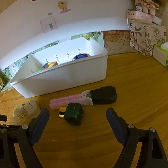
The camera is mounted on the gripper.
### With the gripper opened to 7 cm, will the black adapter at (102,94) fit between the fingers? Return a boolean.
true

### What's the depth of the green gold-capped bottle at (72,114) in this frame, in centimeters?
14.6 cm

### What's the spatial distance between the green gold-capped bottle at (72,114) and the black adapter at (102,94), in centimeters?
7.7 cm

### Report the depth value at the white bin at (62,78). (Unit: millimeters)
216 mm

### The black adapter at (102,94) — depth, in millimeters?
177 mm

